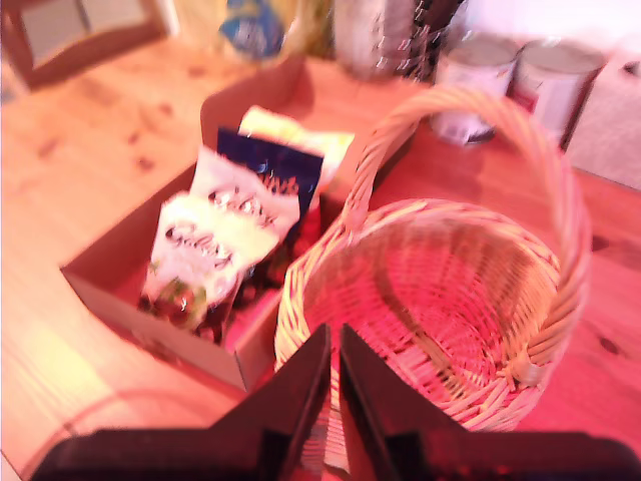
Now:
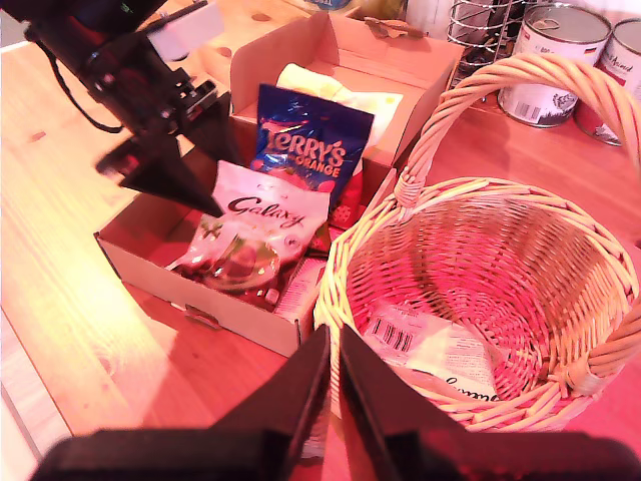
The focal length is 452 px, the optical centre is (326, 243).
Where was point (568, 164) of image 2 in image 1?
[500, 176]
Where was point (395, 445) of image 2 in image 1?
on the gripper
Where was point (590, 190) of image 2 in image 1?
[522, 198]
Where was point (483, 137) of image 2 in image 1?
[420, 160]
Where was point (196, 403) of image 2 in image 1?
hidden
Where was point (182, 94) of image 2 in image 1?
moved
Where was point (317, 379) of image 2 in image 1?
on the gripper
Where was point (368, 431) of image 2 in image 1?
on the gripper
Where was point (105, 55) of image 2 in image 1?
moved
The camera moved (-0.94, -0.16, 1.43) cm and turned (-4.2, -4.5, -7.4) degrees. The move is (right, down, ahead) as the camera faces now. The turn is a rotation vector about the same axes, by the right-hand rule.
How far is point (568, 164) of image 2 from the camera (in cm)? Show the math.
Same point in image 1: (500, 176)
Lens distortion: small
With the camera's turn undone = (500, 176) rotated by (4.2, 4.5, 7.4) degrees = (554, 165)
Disparity in x = 554 - 568 = -14 px
Pixels from centre = 554 - 326 = 228 px
Depth = (focal length · move right - pixels from centre · move ahead) / disparity = (452 · (-0.94) - 228 · 1.43) / (-14) = (-424.88 - 326.04) / (-14) = -750.92 / (-14) = 53.6 cm
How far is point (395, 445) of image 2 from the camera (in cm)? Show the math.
Same point in image 1: it moves with the camera, so can't triangulate
Depth ≈ 6.7 cm
